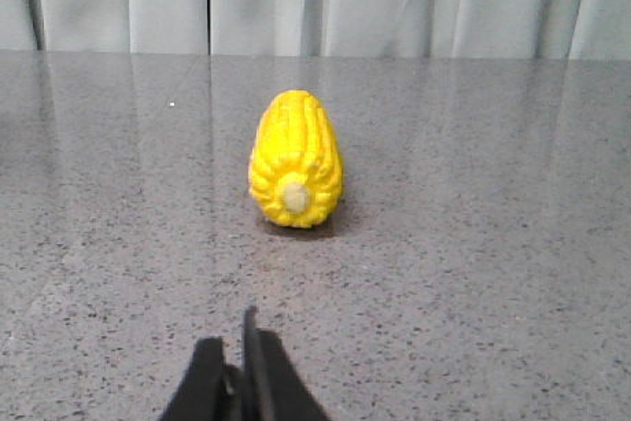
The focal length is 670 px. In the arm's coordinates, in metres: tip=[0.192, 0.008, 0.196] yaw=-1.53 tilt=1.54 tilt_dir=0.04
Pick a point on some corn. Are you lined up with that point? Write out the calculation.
Corn: at (296, 159)
Where the gripper would land if lowered vertically: below the picture
Error right in the picture ~ 0.029 m
Error up in the picture ~ 0.224 m
Picture right, in the arm's axes = (cos(yaw), sin(yaw)) = (cos(-1.53), sin(-1.53)) = (0.041, -0.999)
Picture up, in the arm's axes = (-sin(yaw), cos(yaw)) = (0.999, 0.041)
Move = error right * picture right + error up * picture up = 0.029 * (0.041, -0.999) + 0.224 * (0.999, 0.041) = (0.225, -0.020) m
New position = tip + move = (0.192, 0.008) + (0.225, -0.020) = (0.417, -0.012) m
Distance to move = sqrt(0.225**2 + (-0.020)**2) = 0.226 m
Lined up (within 0.02 m)? 0.226 >= 0.02, so no
